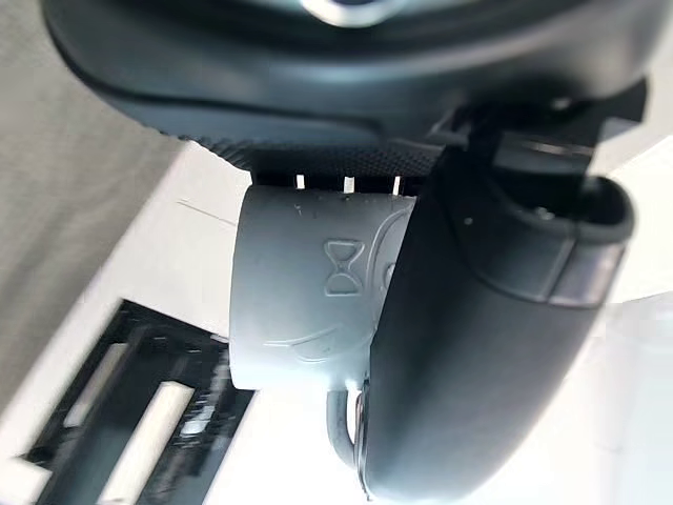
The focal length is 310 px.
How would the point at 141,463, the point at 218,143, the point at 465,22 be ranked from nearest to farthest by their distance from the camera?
the point at 465,22 < the point at 218,143 < the point at 141,463

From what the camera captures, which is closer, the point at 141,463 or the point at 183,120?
the point at 183,120

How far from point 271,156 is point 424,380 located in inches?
2.43

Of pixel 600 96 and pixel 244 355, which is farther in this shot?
pixel 244 355

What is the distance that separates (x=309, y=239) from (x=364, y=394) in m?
0.044

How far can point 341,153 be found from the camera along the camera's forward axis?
0.244 feet

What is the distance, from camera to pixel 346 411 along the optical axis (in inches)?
3.51

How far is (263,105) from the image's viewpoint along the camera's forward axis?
1.78 inches

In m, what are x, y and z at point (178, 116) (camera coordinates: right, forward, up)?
(-0.027, 0.049, 0.023)

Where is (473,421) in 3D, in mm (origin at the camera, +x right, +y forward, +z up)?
(22, 57, -27)

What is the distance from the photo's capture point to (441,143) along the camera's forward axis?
0.163 ft

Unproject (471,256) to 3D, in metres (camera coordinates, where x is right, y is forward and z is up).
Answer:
(0.017, 0.045, 0.002)

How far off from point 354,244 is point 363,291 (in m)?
0.012

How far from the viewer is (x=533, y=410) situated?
0.056 metres

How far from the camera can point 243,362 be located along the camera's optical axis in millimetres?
85

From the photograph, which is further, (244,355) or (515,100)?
(244,355)

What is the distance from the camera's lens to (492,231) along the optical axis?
4.3cm

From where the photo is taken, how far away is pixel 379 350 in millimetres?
68

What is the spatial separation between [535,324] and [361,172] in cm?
5.7

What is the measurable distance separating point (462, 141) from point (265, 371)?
7.2 centimetres

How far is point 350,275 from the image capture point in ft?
0.263

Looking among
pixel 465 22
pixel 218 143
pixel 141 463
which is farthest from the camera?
pixel 141 463
